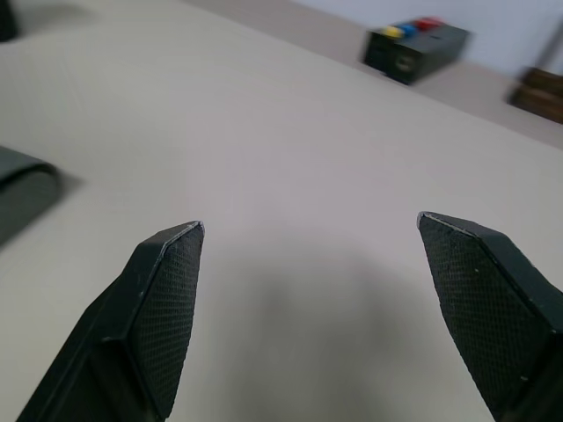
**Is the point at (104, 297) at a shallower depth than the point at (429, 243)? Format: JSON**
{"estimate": true}

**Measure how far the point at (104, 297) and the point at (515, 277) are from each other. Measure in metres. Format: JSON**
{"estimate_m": 0.076}

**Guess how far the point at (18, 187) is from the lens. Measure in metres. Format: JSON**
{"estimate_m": 0.182}

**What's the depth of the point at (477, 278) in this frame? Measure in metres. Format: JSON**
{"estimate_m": 0.073}

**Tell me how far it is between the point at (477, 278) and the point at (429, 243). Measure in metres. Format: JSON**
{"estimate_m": 0.025}

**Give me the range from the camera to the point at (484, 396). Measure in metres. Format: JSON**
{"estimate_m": 0.072}

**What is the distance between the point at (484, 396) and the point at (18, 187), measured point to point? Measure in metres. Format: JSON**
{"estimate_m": 0.217}

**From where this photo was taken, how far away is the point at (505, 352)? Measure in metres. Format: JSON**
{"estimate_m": 0.065}

